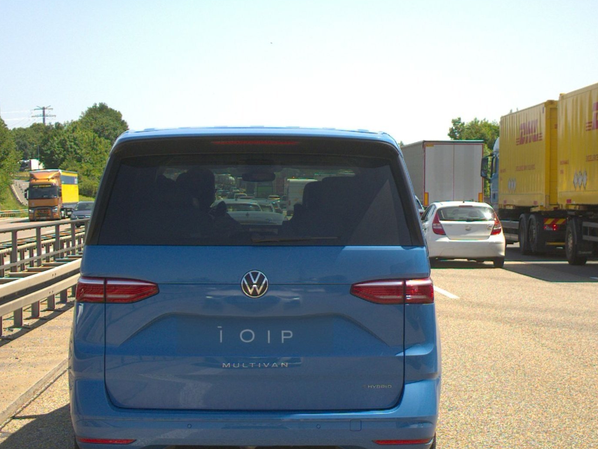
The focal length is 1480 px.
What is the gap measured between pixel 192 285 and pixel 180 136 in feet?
2.69

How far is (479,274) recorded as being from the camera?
99.2 feet

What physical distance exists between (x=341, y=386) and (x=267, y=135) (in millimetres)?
1455

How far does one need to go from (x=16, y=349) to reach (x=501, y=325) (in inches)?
260

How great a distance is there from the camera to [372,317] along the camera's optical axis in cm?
710

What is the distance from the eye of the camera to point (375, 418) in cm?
709

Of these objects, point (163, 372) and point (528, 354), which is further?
point (528, 354)

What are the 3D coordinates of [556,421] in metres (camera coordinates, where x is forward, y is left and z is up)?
(10.31, -1.78, -1.35)

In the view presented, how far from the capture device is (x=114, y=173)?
23.7 ft

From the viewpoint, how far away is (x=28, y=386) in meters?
11.3

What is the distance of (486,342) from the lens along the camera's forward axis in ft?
52.3

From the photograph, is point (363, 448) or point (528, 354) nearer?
point (363, 448)

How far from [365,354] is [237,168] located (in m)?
1.07

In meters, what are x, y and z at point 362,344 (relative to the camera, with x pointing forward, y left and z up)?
(7.14, -0.30, -0.57)

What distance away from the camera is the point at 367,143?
7.13m

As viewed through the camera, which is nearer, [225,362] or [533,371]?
[225,362]

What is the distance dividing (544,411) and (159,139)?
4.67 m

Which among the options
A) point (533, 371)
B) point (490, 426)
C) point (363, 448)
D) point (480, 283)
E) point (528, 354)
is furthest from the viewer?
point (480, 283)

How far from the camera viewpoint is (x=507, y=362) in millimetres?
13993

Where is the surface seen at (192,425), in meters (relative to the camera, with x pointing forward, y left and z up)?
(7.00, 0.50, -0.94)

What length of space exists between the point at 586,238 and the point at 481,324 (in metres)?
16.6

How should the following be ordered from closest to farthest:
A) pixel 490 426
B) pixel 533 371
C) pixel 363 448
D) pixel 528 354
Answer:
pixel 363 448, pixel 490 426, pixel 533 371, pixel 528 354

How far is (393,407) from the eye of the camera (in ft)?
23.3
